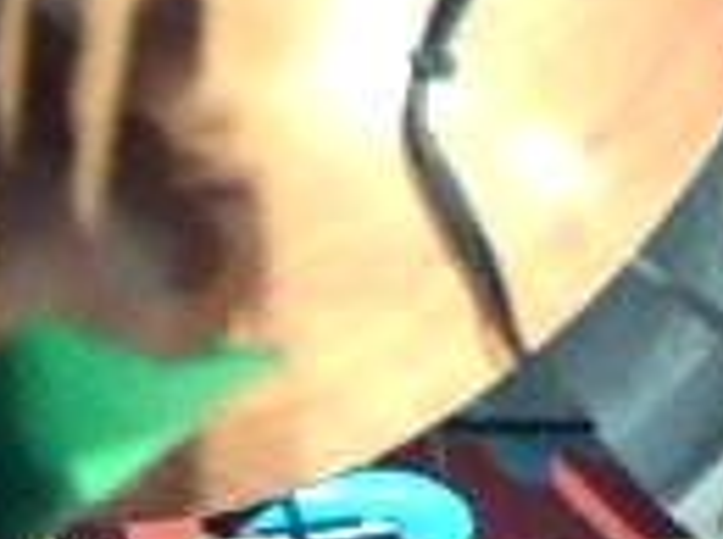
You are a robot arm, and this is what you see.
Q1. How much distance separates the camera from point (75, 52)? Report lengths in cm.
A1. 8.9

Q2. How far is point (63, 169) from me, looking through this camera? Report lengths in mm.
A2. 104

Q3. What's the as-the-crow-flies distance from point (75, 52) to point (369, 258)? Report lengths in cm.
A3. 10.2

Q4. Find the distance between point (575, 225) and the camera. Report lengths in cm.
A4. 13.7

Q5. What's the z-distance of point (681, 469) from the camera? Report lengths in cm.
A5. 265.4

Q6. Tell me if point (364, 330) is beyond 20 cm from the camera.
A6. nope

